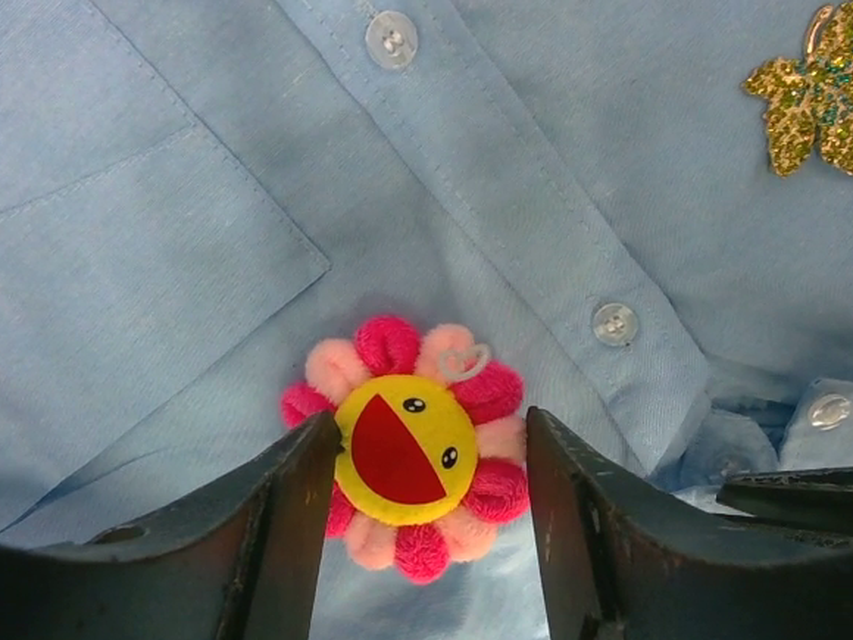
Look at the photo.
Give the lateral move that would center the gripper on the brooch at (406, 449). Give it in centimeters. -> The arm's lateral step to align the jaws with the brooch at (406, 449) is 0.6 centimeters to the left.
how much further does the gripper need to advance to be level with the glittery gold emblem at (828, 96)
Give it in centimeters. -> Projected onto the approach axis, the distance from the fingertips to the glittery gold emblem at (828, 96) comes to 6.0 centimeters.
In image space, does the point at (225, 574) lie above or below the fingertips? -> In the camera image, the point at (225, 574) is below the fingertips.
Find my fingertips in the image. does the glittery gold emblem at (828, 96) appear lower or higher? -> The glittery gold emblem at (828, 96) is higher in the image.
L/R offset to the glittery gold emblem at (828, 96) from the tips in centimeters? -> The arm's lateral step to align the jaws with the glittery gold emblem at (828, 96) is 10.0 centimeters to the right.
